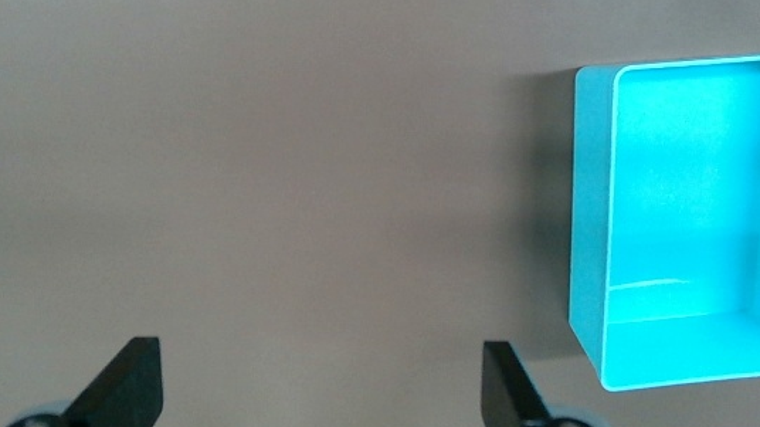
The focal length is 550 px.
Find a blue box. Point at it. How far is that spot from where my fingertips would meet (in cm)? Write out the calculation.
Where the fingertips would meet: pixel (327, 352), depth ≈ 16.4 cm
Blue box: pixel (692, 210), depth ≈ 60.7 cm
Ahead = object depth - fingertip depth = 60.7 - 16.4 = 44.3 cm
Right of the fingertips ≈ 37.7 cm
Down from the fingertips ≈ 0.5 cm
Distance = √(ahead² + right² + down²) = √(44.3² + 37.7² + 0.5²) = 58.2 cm
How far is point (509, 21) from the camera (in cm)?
54.9
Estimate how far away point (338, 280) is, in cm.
60.7
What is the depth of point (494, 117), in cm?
57.2
